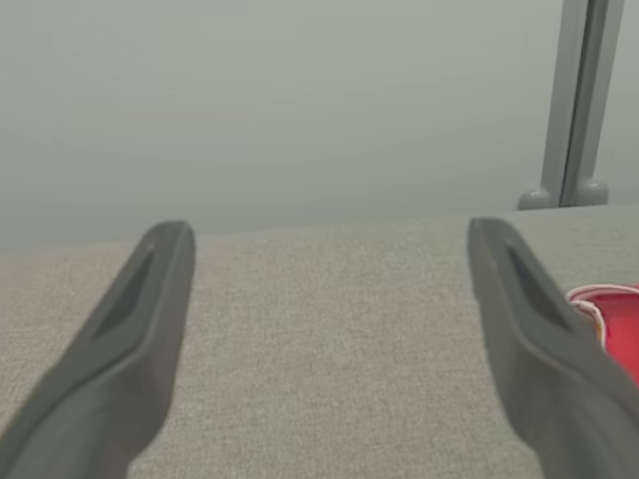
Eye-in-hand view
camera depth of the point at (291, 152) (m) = 0.76
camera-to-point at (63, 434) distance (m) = 0.07
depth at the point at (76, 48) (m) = 0.68
